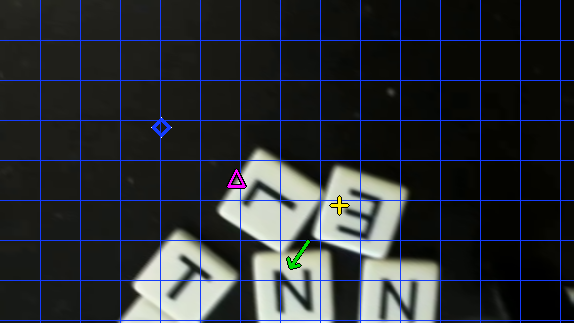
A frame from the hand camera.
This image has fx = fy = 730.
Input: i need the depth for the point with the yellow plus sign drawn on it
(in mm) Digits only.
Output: 173
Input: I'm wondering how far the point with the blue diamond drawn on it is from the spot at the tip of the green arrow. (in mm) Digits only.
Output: 44
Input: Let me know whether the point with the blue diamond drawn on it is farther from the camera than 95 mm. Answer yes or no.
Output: Yes
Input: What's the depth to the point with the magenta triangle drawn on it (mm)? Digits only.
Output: 177
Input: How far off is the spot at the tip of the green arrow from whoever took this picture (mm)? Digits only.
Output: 177
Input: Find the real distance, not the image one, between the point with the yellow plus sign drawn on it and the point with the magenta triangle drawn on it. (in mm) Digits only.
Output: 25
